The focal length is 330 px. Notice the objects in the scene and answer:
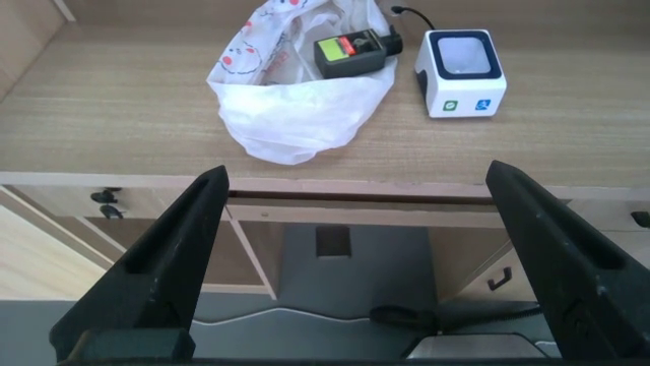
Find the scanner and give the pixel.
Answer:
(462,70)

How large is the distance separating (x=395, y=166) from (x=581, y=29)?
481mm

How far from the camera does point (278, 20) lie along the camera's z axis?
527 millimetres

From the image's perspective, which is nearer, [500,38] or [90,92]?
[90,92]

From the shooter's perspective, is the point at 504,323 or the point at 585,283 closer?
the point at 585,283

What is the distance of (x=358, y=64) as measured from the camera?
0.50 meters

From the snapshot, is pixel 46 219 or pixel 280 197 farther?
pixel 46 219

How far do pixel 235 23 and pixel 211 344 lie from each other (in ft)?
2.77

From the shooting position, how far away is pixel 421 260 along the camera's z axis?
43.59 inches

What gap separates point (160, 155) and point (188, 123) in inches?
2.35

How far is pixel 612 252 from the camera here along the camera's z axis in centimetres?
8.2

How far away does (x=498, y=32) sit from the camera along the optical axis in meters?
0.59

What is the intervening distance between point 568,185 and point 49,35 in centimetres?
81.4

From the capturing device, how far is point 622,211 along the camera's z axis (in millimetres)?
484

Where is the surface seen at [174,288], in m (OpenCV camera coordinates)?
(-0.039, 0.025, 0.088)

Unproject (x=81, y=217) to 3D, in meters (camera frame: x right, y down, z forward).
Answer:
(-0.427, 0.045, 0.592)

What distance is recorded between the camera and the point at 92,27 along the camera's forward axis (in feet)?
1.92

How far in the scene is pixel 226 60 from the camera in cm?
41.0
